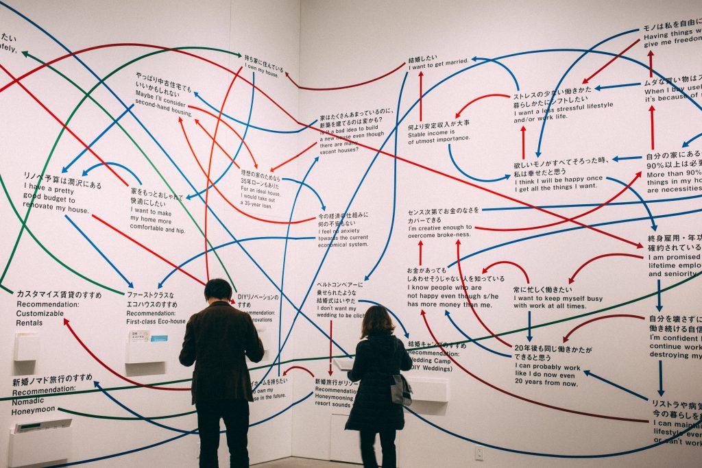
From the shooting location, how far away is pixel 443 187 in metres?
5.12

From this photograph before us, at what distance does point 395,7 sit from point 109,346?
12.3 feet

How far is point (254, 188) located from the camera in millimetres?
5352

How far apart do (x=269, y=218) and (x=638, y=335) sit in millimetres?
3136

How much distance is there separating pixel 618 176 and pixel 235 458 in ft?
11.2

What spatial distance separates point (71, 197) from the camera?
410cm

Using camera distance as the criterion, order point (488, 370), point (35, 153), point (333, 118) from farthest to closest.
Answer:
point (333, 118), point (488, 370), point (35, 153)

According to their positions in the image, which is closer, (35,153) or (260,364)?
(35,153)

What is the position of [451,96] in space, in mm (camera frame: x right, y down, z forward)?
(859, -1178, 5180)

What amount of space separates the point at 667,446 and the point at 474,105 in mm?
2934

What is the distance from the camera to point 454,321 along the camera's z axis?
4965 millimetres

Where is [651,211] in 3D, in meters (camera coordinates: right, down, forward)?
(2.19, -0.17, 4.42)

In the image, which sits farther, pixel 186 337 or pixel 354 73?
pixel 354 73

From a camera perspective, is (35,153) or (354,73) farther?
(354,73)

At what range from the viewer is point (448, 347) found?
4969 millimetres

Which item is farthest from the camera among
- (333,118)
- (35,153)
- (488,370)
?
(333,118)

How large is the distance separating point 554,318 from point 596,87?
1804 mm

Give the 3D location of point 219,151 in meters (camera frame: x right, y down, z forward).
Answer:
(-1.10, -0.70, 5.09)

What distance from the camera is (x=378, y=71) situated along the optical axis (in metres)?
5.52

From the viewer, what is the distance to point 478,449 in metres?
4.74

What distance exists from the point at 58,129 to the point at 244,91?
68.0 inches

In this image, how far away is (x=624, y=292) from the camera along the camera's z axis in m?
4.44

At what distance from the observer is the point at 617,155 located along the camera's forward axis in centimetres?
455
